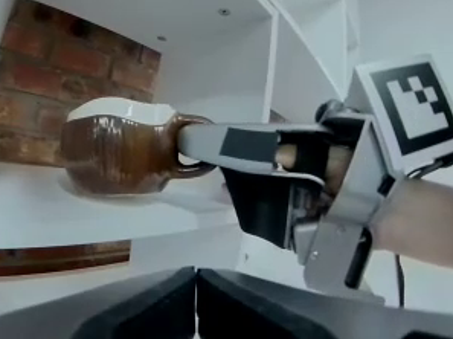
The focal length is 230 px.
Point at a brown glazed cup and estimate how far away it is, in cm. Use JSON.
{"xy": [113, 145], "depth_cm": 15.2}
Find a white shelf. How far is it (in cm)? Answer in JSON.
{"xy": [19, 211], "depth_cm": 12.1}
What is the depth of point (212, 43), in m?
0.31
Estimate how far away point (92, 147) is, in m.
0.15
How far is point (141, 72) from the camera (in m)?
0.47
